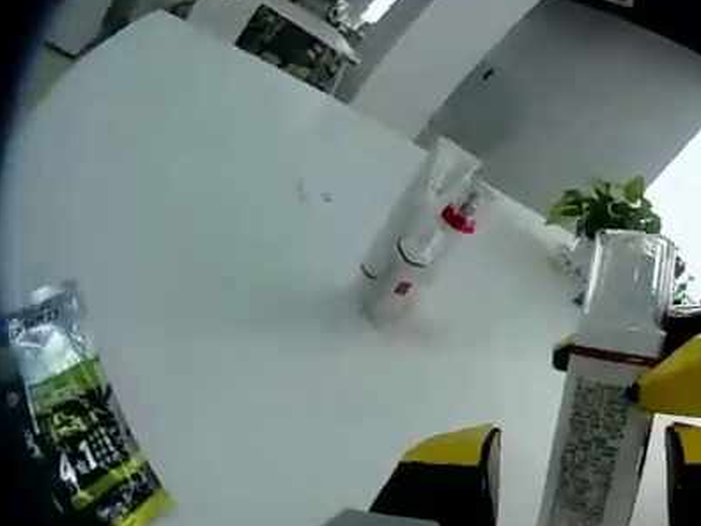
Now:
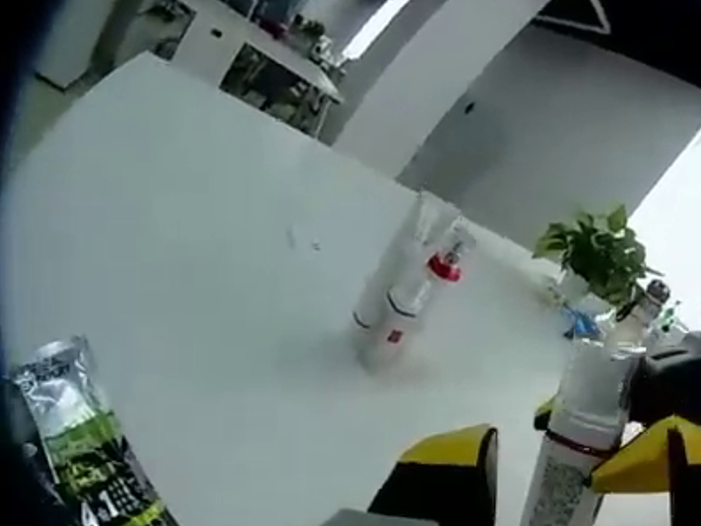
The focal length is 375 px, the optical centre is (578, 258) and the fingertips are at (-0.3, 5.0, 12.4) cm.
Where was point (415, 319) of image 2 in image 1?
[425, 270]
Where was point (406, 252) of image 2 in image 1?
[418, 203]
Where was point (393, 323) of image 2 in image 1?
[402, 273]
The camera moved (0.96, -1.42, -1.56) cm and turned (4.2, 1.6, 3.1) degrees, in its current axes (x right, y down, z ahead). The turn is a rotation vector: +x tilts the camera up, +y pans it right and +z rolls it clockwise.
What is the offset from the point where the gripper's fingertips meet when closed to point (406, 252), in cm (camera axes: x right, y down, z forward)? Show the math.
Same point in image 1: (418, 203)
Lens distortion: too large to triangulate
Depth by eye ≈ 33.2 cm
Right of the camera ≈ -16.4 cm
Down from the camera ≈ -0.6 cm
Offset = (right, down, depth) − fingertips = (-16.4, -0.6, 33.2) − (-0.3, 5.0, 12.4) = (-16.1, -5.6, 20.8) cm
Between the fingers? no
